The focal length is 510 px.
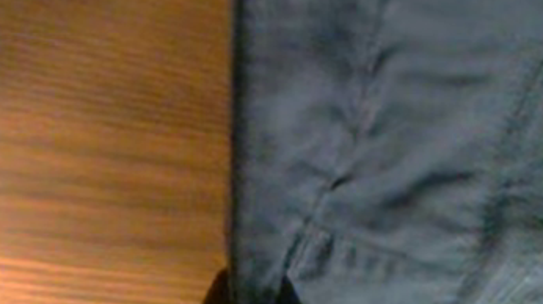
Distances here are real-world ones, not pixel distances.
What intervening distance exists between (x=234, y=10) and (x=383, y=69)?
0.163 ft

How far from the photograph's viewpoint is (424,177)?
0.538 feet

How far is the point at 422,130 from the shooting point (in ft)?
0.532

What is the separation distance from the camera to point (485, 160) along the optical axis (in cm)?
16.9

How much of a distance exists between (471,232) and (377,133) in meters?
0.047

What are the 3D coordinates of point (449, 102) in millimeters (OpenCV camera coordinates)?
(57, -16, 163)

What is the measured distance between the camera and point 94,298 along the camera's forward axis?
0.438 feet

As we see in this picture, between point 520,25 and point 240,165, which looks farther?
point 520,25

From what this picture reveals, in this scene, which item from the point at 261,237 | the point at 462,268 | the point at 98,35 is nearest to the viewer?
the point at 98,35

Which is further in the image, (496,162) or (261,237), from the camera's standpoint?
(496,162)

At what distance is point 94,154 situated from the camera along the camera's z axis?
129mm

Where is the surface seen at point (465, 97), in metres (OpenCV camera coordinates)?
(0.062, -0.018, 0.165)

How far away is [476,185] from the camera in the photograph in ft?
0.555

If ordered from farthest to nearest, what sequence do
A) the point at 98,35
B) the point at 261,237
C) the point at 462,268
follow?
the point at 462,268, the point at 261,237, the point at 98,35

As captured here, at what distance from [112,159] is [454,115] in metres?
0.106

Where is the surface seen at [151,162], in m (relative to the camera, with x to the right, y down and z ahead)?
(-0.032, 0.003, 0.134)

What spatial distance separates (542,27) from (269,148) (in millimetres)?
102

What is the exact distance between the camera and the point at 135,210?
0.134 metres

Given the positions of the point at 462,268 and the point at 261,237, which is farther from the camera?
the point at 462,268

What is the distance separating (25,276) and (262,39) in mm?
87

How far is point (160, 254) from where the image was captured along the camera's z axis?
13.8cm

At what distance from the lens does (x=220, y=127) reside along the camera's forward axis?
5.48 inches

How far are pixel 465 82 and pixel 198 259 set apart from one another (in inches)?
3.93
